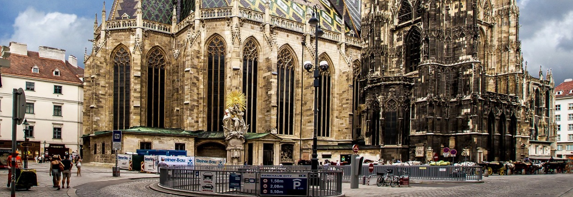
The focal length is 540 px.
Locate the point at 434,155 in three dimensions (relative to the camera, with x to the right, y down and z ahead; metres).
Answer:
(10.10, 3.86, 36.87)

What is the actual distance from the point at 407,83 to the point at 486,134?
7636 mm

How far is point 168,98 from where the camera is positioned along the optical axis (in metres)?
45.5

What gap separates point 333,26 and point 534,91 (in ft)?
74.5

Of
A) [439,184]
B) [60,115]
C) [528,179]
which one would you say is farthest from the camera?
[60,115]

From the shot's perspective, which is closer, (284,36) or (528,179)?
(528,179)

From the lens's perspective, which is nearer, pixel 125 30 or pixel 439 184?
pixel 439 184

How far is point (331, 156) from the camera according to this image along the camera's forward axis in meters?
46.2

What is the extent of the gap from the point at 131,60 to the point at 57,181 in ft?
88.6

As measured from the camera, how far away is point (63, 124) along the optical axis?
53.5 meters

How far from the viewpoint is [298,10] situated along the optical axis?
49.5 meters

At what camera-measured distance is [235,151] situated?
39.8 metres

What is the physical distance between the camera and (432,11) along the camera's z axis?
143ft

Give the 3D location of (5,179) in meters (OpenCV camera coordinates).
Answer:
(-11.40, 3.27, 21.91)

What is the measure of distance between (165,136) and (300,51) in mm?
14573

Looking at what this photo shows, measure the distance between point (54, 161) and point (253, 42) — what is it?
1086 inches

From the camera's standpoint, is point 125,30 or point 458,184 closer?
point 458,184

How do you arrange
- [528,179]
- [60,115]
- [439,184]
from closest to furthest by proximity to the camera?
[439,184], [528,179], [60,115]

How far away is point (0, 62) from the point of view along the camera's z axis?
11727 mm

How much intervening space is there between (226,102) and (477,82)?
63.2ft

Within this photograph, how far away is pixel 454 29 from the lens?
4263cm

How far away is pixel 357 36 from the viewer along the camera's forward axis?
178ft

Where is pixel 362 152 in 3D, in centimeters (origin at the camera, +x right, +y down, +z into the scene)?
(650, 462, 4639)
